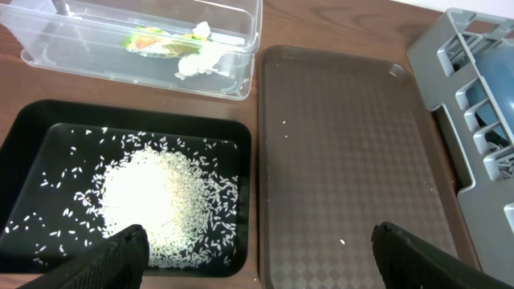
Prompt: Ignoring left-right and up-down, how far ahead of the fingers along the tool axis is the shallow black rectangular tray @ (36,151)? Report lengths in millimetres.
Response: 205

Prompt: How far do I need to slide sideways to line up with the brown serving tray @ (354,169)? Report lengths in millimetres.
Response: right 143

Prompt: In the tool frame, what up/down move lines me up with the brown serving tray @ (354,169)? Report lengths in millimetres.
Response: down 133

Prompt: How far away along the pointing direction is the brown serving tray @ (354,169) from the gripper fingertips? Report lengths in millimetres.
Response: 264

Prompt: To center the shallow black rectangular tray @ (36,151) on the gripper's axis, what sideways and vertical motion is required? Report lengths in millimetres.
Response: left 269 and down 72

